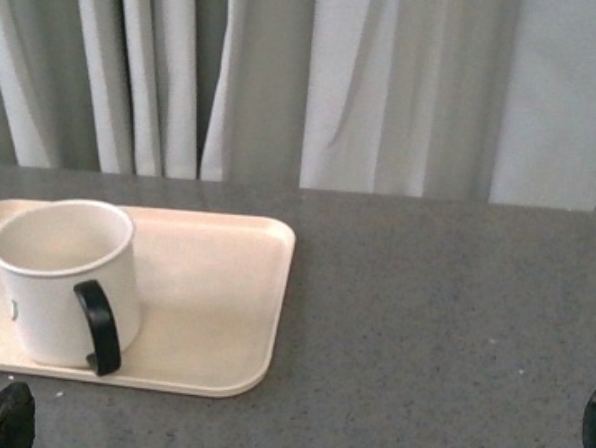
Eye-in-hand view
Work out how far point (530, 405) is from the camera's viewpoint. Roughly 43.3 centimetres.
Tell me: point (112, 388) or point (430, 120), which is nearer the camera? Point (112, 388), by the look of it.
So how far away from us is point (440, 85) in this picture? Depth: 62.2 centimetres.
